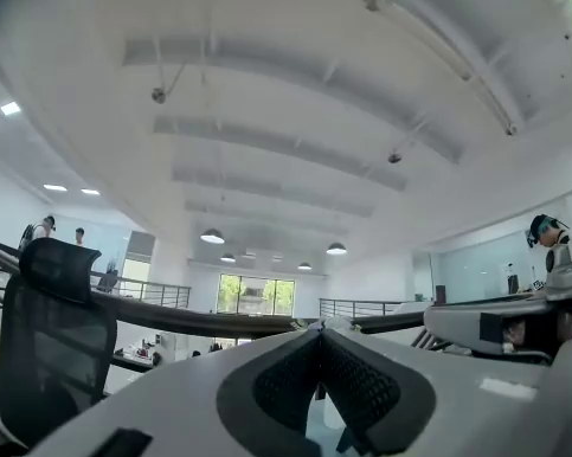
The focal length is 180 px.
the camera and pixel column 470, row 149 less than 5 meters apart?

yes

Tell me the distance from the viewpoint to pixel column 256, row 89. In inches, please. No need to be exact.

92 inches

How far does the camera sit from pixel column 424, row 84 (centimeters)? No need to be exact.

155 centimeters

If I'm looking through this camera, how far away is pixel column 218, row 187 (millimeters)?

4530 millimeters

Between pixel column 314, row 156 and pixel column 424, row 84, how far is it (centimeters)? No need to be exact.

231 centimeters

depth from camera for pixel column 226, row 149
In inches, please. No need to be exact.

142 inches

